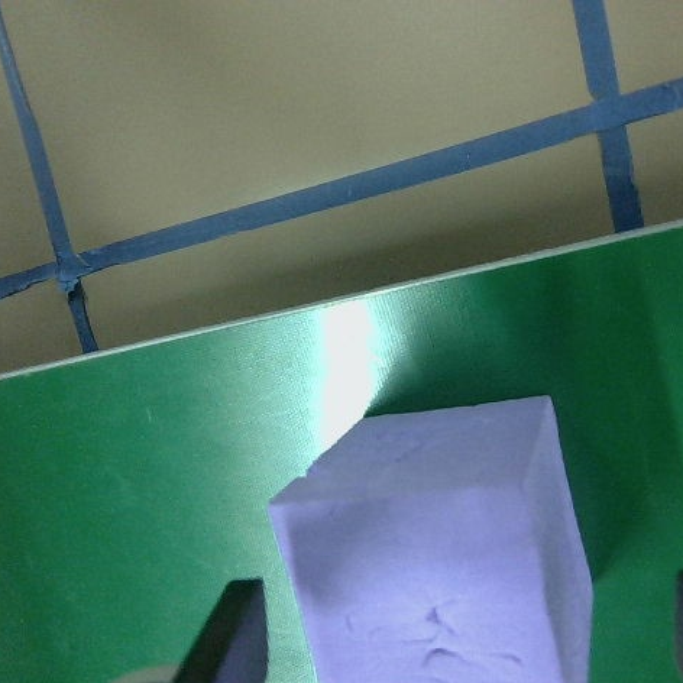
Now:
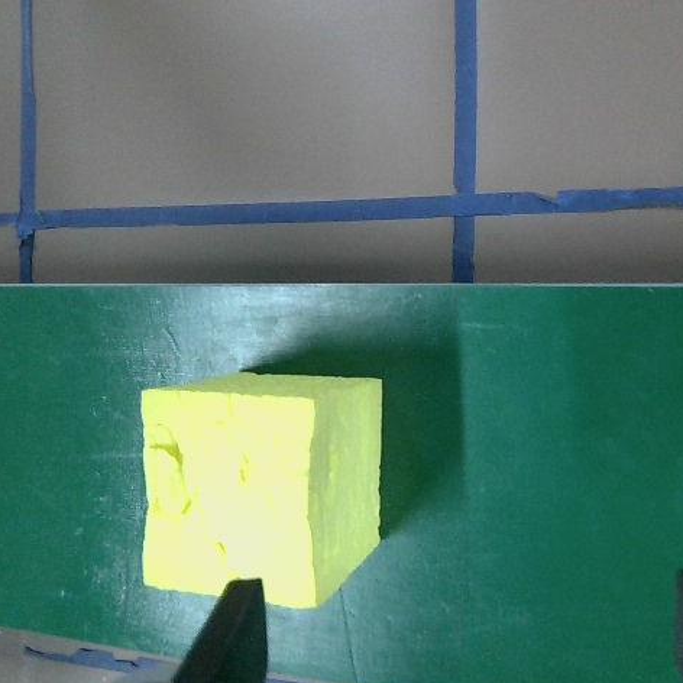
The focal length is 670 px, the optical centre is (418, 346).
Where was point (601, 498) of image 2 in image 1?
out of view
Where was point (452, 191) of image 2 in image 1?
[588, 100]
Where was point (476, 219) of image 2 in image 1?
[629, 128]
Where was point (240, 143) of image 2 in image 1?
[298, 110]
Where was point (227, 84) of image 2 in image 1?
[262, 39]
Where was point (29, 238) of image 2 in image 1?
[76, 288]
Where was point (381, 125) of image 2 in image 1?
[473, 38]
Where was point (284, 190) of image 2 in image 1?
[367, 154]
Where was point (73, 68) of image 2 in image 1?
[69, 72]
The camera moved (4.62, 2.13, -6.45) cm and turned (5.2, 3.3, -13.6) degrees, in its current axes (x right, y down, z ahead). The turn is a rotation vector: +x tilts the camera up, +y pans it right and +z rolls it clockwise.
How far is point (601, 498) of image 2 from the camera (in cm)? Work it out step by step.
Match in image 1: out of view, so can't triangulate
Estimated depth ~ 23.2 cm
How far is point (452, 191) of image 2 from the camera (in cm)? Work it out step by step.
Match in image 1: (588, 100)
Lens distortion: small
With the camera's turn undone = (588, 100) rotated by (-5.2, -3.3, 13.6) degrees = (588, 209)
Shift in x = 588 - 452 = 136 px
Pixels from centre = 588 - 418 = 170 px
Depth = (focal length * move right - pixels from centre * move ahead) / shift = (670 * 4.62 - 170 * (-6.45)) / 136 = (3095.4 - (-1096.5)) / 136 = 4191.9 / 136 = 30.8 cm
